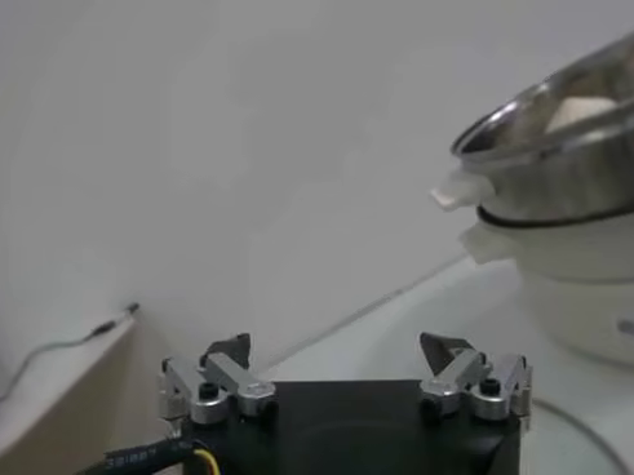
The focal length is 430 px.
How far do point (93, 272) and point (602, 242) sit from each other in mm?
737

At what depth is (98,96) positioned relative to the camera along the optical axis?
0.681m

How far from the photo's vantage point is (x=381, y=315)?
0.706 m

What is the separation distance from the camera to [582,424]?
0.336 meters

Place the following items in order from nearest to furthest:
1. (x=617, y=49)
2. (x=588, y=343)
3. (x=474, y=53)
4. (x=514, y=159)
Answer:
(x=514, y=159) < (x=588, y=343) < (x=617, y=49) < (x=474, y=53)

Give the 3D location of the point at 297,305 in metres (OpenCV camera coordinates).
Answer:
(-0.035, 0.120, 0.750)

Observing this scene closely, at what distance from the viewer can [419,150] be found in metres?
0.701

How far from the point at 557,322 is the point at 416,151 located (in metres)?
0.378

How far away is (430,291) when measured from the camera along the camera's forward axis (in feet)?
2.263

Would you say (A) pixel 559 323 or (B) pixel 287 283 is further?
(B) pixel 287 283

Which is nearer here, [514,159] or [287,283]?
[514,159]

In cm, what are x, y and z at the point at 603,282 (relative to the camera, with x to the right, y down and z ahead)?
(22.6, 3.5, 33.3)

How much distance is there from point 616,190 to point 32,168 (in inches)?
31.45

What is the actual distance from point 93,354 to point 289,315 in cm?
31.3

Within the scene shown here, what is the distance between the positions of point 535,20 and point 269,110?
1.442 ft

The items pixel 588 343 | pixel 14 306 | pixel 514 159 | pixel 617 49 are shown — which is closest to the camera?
pixel 514 159

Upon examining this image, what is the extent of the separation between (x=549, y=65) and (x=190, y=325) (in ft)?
2.428

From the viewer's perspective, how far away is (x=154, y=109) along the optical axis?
2.248 feet

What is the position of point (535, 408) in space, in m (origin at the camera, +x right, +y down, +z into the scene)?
(0.193, 0.152, 0.373)

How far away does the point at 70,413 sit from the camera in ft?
2.555

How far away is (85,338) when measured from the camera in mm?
681

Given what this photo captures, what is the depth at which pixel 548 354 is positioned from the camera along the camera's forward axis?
0.424m

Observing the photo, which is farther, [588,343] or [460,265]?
[460,265]
